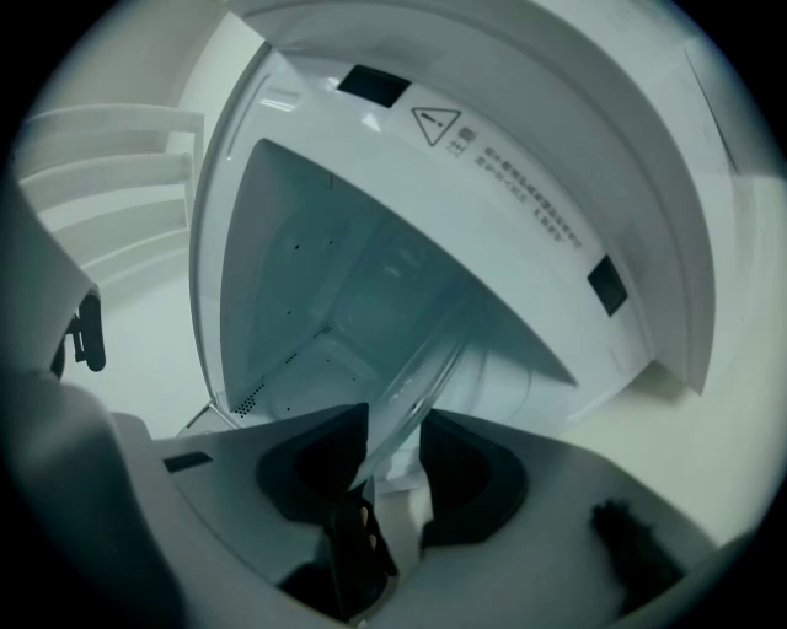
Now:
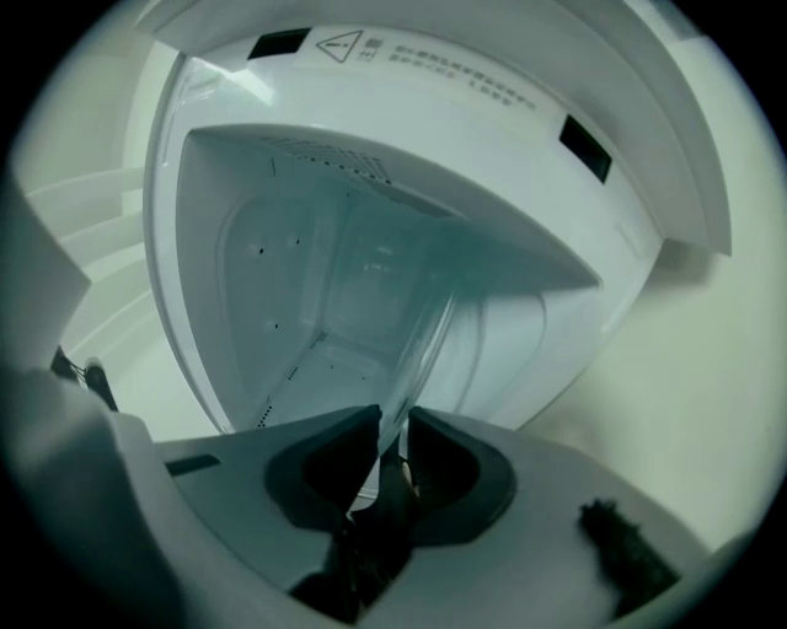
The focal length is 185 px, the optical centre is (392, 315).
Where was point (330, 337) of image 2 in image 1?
[333, 332]
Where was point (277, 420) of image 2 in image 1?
[266, 401]
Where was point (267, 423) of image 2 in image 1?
[257, 400]
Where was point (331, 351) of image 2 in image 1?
[330, 345]
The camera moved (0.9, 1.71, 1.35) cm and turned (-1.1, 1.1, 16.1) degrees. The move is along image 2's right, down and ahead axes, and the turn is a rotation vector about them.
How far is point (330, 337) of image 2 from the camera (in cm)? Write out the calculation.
Match in image 1: (333, 332)
Lens distortion: small
With the camera's turn undone = (333, 332) rotated by (1.1, -1.1, -16.1) degrees = (336, 345)
Parallax in y = 345 - 337 = 8 px, too small to triangulate
Depth by eye ~ 36.7 cm
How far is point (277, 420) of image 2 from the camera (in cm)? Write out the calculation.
Match in image 1: (266, 401)
Lens distortion: too large to triangulate
Depth by eye ~ 20.8 cm
